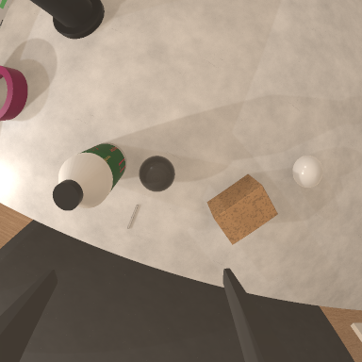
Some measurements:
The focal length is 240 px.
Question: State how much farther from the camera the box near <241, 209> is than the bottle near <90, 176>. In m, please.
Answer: 0.102m

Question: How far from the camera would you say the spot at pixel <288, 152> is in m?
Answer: 0.400m

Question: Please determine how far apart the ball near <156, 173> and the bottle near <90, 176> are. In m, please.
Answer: 0.114m

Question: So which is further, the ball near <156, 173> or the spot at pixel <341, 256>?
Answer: the spot at pixel <341, 256>

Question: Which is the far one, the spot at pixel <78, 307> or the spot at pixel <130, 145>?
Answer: the spot at pixel <78, 307>

